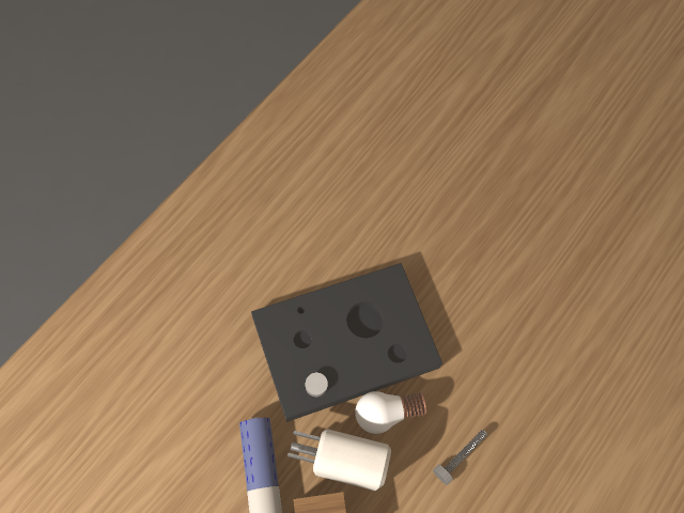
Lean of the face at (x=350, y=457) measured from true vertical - 89°
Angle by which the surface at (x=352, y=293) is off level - 0°
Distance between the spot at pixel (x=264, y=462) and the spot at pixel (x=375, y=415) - 6.9 centimetres
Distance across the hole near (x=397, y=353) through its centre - 1.2 centimetres
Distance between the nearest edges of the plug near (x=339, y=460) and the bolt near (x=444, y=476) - 2.9 centimetres
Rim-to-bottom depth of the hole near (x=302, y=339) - 0.4 centimetres
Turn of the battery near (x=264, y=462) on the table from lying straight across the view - 81°
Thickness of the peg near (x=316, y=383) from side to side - 1.3 centimetres
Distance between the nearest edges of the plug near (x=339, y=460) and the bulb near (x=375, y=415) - 0.6 centimetres
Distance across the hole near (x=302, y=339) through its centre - 1.1 centimetres
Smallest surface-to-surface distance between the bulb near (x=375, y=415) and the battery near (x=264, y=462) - 5.1 centimetres
